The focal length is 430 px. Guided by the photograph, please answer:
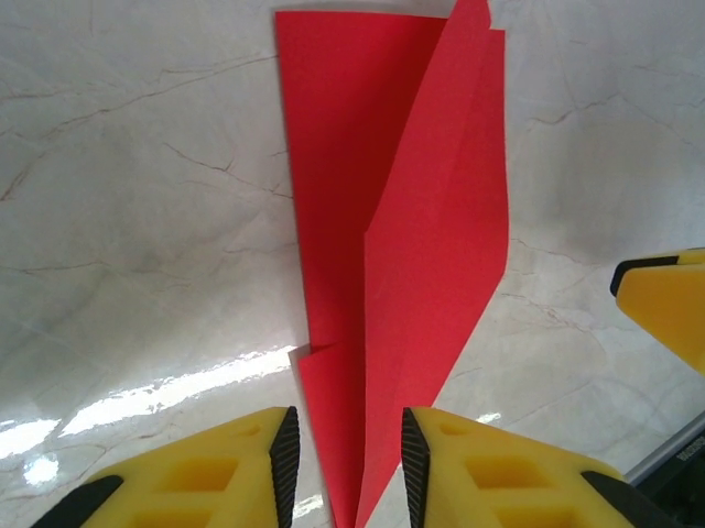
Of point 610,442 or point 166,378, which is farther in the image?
point 610,442

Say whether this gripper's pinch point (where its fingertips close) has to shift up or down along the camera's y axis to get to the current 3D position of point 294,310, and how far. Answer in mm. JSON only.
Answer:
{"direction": "up", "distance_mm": 21}

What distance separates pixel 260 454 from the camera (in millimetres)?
68

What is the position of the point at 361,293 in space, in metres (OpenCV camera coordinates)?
(0.005, 0.009, 0.145)

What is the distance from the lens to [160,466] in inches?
2.57

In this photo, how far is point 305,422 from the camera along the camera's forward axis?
147 millimetres

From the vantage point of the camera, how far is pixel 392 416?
0.16 meters

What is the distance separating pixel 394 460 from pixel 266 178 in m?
0.12

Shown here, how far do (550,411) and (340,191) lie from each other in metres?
0.18

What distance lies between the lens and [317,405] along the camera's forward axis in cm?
14.6

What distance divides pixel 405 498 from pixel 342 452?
0.156 feet

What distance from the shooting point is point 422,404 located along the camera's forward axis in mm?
173

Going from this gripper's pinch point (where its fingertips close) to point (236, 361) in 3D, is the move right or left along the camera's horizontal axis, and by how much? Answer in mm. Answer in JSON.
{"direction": "left", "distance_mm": 33}

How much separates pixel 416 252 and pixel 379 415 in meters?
0.06

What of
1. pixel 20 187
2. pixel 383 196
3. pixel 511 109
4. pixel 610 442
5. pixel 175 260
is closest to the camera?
pixel 20 187

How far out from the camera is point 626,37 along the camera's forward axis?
0.20 meters

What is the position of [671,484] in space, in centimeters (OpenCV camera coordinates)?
(24.7, 16.7, 32.6)

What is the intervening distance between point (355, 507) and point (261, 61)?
0.16m

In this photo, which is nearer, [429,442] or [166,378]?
[429,442]

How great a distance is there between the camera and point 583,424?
0.25 meters

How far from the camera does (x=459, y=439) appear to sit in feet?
0.24

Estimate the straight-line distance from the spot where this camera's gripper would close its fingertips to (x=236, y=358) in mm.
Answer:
49

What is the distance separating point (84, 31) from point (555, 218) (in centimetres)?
18.9

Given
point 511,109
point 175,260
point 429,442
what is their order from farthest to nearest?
point 511,109 > point 175,260 > point 429,442

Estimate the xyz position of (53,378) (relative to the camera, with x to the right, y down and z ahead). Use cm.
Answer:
(-7.1, 2.8, 10.4)

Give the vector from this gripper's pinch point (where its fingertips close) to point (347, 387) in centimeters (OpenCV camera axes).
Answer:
(0.0, 0.8, 5.8)

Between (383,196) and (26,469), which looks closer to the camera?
(26,469)
